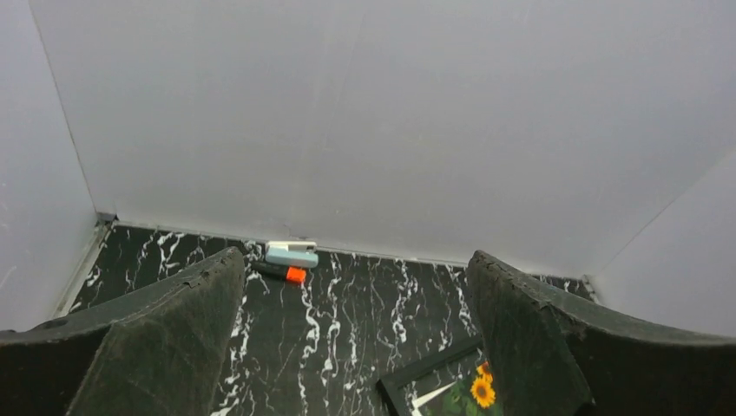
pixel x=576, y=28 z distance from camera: 0.556 meters.
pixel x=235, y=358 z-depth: 0.609 meters.
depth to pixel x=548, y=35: 0.561 meters.
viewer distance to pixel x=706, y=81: 0.631 meters.
